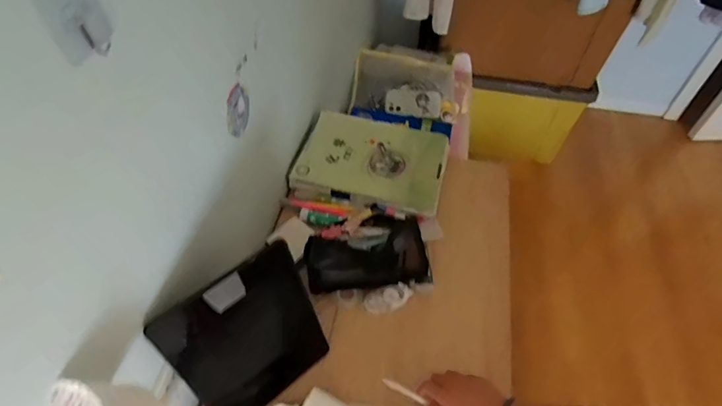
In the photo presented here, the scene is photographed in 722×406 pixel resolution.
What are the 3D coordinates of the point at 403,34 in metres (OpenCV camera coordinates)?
(0.177, -0.703, 1.785)

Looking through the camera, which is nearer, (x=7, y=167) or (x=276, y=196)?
(x=7, y=167)

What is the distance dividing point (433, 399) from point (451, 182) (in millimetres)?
404

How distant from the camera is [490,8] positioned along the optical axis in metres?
1.484

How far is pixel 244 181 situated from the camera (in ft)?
2.597

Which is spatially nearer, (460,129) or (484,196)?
(484,196)

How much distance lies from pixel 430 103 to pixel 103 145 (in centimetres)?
92.2

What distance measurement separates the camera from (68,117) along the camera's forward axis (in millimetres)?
606

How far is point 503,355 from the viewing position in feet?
2.460

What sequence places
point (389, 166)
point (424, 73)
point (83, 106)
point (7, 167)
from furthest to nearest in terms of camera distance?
1. point (424, 73)
2. point (389, 166)
3. point (83, 106)
4. point (7, 167)

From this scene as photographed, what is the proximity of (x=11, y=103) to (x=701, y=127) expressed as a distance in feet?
7.513

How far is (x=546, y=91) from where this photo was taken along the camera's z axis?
5.329ft

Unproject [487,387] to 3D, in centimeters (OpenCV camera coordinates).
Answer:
(16.8, 24.5, 56.9)

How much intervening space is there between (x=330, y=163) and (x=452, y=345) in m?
0.420

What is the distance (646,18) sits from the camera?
133.0cm

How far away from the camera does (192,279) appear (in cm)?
62.6

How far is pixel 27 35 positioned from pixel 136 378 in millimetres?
470

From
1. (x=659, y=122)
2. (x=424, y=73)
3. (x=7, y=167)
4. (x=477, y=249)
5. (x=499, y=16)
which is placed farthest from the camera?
(x=659, y=122)

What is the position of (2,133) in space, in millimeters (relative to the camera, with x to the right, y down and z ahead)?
(-463, -90, 554)

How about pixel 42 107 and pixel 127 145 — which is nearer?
pixel 42 107

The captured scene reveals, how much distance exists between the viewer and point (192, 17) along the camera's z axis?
996 millimetres

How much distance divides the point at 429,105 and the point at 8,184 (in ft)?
3.424

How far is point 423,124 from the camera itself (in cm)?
120.9
